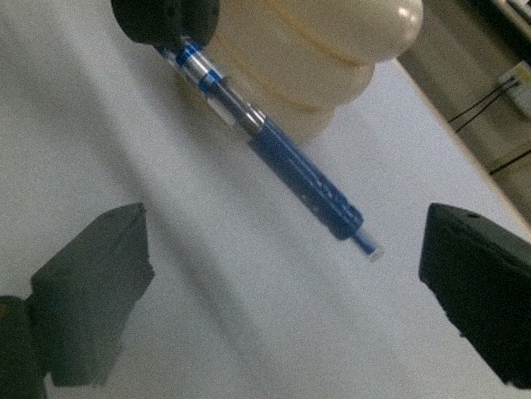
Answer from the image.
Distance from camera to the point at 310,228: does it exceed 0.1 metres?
Yes
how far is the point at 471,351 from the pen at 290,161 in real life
About 0.187 metres
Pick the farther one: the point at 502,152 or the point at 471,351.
The point at 502,152
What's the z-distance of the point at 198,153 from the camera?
About 0.179 metres
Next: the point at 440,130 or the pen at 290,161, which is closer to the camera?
The pen at 290,161
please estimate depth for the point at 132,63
About 0.187 metres
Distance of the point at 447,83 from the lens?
About 1.364 metres
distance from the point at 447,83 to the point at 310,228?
About 1.408 metres
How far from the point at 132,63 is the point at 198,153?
About 0.061 metres
